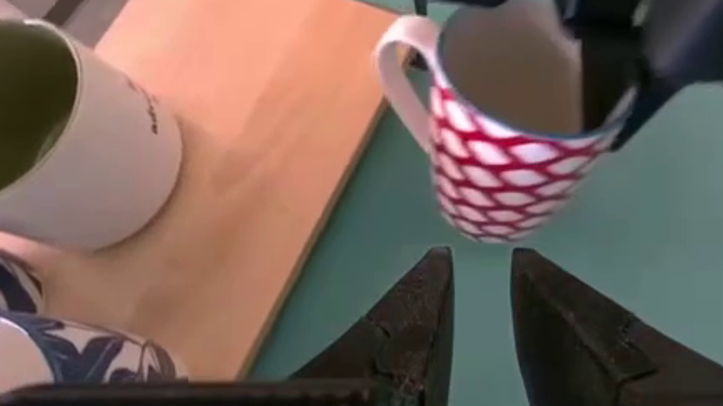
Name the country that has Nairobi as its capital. Kenya
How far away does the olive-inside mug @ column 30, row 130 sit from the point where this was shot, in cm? approx. 32.0 cm
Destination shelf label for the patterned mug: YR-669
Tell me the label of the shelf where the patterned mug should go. The patterned mug should go to the shelf labelled YR-669.
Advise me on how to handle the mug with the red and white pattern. Grip it gently and keep it from knocking against hard surfaces, as it could chip or break.
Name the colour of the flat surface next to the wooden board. Muted blue-green
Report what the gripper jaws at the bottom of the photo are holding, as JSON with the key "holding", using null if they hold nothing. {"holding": null}
